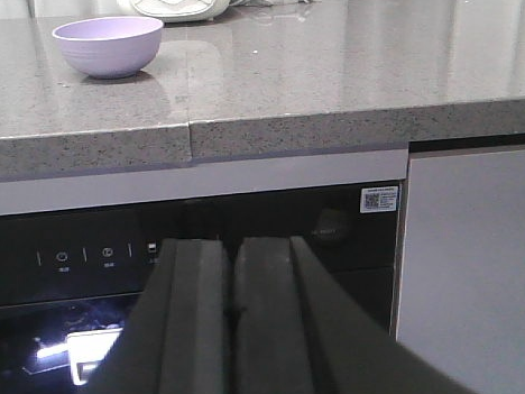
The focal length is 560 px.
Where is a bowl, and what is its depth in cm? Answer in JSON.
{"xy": [109, 47], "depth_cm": 63.9}
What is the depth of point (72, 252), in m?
0.597
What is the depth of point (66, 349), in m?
0.639
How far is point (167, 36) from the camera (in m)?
0.899
